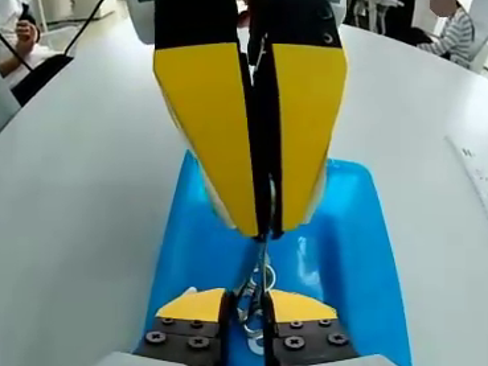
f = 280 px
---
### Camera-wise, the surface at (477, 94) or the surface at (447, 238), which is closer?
the surface at (447, 238)

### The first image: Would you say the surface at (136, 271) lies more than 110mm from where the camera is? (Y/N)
Y

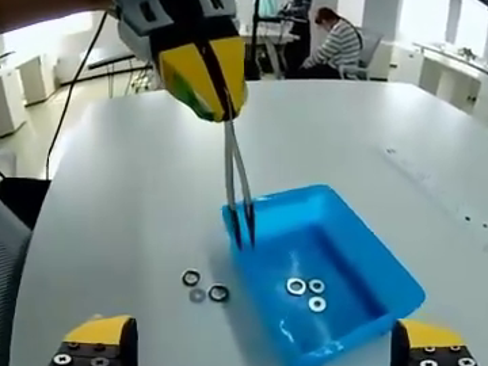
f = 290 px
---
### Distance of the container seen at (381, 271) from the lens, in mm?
227mm

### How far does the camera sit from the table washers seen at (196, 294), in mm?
250mm

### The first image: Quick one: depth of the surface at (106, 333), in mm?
136mm

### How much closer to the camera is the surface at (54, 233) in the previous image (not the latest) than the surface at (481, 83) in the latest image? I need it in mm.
1552mm

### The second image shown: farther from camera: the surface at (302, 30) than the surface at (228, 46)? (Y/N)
Y

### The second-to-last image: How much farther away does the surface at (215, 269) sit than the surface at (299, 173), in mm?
107mm

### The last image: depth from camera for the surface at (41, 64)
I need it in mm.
2960mm

